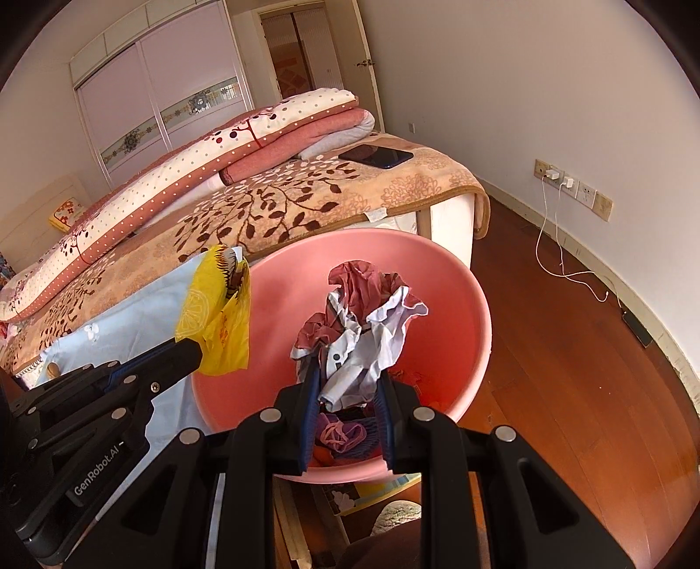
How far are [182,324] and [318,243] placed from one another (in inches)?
6.33

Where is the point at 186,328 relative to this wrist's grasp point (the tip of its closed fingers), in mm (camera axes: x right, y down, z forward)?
(-95, -18, 6)

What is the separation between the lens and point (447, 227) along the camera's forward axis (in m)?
0.454

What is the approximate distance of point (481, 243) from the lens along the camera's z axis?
101.6 cm

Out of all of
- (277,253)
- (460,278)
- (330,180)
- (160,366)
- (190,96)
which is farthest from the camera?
(190,96)

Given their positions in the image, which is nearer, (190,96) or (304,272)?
(304,272)

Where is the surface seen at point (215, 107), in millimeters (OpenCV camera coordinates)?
(-1195, -1722, 1776)

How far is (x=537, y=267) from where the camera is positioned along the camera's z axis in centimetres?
85.0

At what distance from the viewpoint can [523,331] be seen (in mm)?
685

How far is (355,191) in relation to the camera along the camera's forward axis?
0.397 m

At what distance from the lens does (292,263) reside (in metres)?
0.271

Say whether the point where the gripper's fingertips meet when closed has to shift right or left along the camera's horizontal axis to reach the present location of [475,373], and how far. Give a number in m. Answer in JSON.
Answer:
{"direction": "right", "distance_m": 0.067}

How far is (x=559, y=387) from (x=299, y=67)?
13.651 ft

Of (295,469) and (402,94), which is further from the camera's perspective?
(402,94)

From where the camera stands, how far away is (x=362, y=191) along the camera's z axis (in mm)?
397

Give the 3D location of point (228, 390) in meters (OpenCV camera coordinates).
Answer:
(-0.096, 0.074, 0.192)

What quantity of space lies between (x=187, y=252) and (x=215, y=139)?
11.25 inches

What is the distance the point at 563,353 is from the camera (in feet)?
1.942

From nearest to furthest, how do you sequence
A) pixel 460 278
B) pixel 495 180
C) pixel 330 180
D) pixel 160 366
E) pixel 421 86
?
pixel 160 366 → pixel 460 278 → pixel 330 180 → pixel 495 180 → pixel 421 86

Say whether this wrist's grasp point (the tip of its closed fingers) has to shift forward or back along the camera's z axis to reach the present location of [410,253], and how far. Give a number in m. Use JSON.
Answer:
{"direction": "forward", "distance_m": 0.109}

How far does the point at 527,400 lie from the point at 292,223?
674 millimetres

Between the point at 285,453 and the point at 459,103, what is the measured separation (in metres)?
1.738

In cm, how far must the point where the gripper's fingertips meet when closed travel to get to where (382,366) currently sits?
3.0

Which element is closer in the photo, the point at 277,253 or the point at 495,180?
the point at 277,253

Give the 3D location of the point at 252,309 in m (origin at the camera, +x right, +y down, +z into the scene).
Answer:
(-0.096, 0.012, 0.259)

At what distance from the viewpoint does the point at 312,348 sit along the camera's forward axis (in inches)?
4.76

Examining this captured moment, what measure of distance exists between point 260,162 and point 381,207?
341mm
